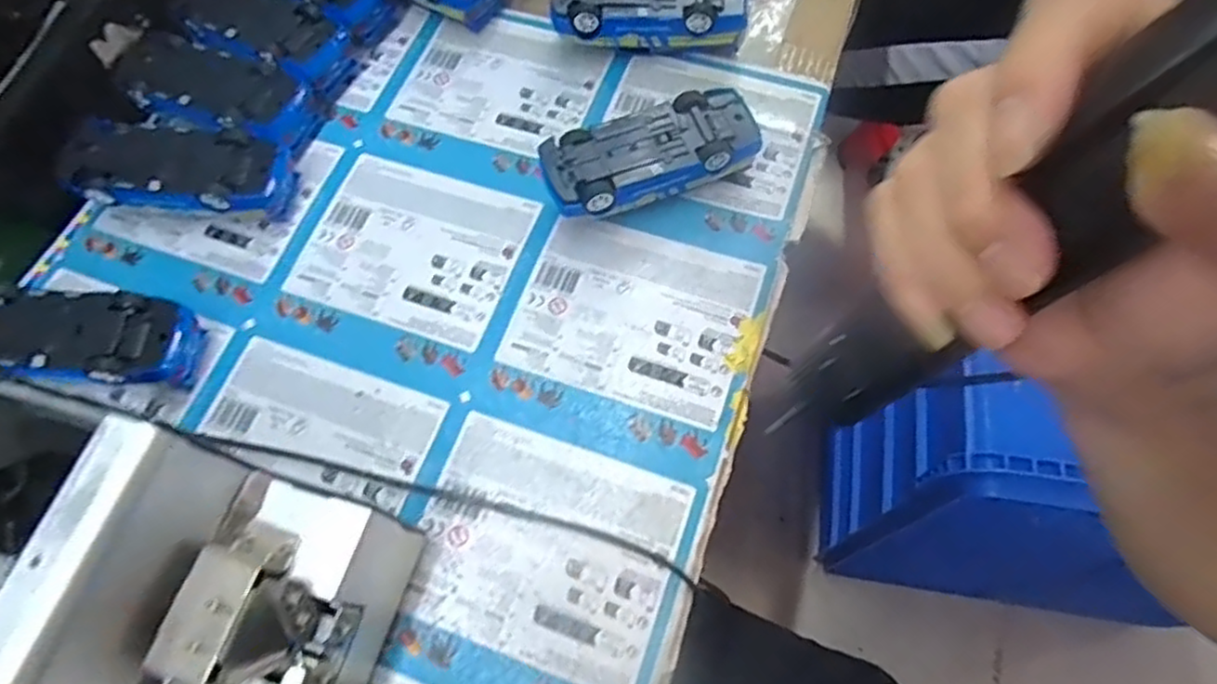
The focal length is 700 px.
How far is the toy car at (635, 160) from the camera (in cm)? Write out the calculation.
Endpoints: (548, 188), (754, 117)
True span ≈ 13.3 cm
Apparent span = √((754 − 548)² + (188 − 117)²) = 218 px
Distance = focal length × true span ÷ apparent span = 700 × 13.3 ÷ 218 = 42.7 cm
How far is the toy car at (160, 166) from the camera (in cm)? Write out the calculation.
Endpoints: (57, 156), (296, 180)
True span ≈ 15.1 cm
Apparent span = √((296 − 57)² + (180 − 156)²) = 240 px
Distance = focal length × true span ÷ apparent span = 700 × 15.1 ÷ 240 = 44.0 cm
